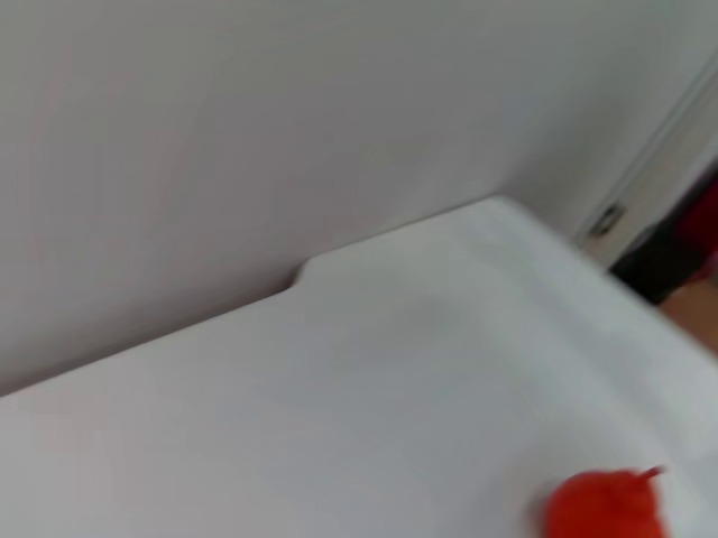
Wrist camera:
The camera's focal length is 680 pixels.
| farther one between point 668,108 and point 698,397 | point 668,108 |
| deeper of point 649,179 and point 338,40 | point 649,179 |
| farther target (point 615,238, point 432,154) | point 615,238 |
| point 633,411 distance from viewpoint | 64.7 cm |
